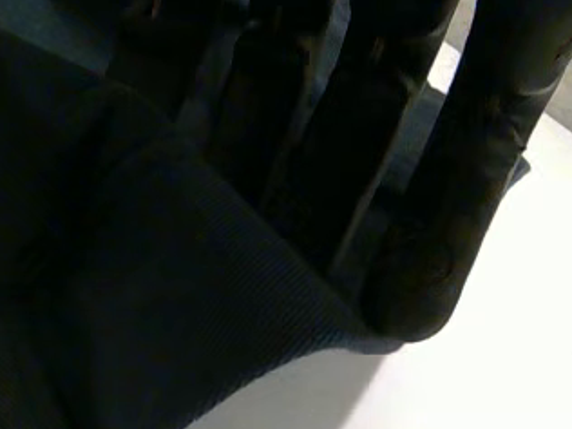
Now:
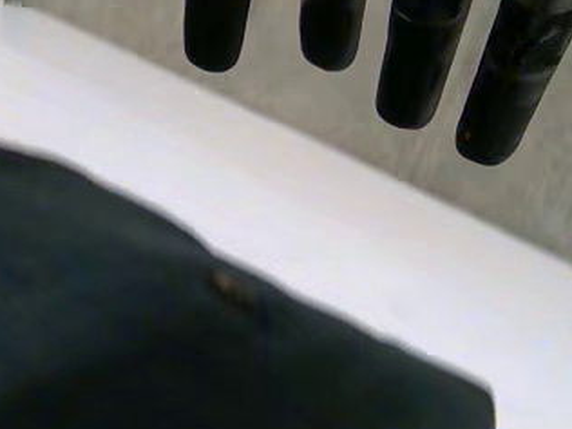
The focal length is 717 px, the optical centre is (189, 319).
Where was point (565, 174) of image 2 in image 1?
out of view
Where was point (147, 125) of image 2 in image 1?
out of view
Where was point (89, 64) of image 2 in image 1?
out of view
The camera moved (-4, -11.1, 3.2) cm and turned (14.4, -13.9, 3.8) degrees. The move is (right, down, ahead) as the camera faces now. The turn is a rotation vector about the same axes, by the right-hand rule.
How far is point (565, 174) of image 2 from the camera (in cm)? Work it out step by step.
Match in image 1: out of view, so can't triangulate
Depth by eye ≈ 57.4 cm
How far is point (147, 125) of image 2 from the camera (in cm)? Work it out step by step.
Match in image 1: out of view, so can't triangulate
Depth by eye ≈ 62.9 cm
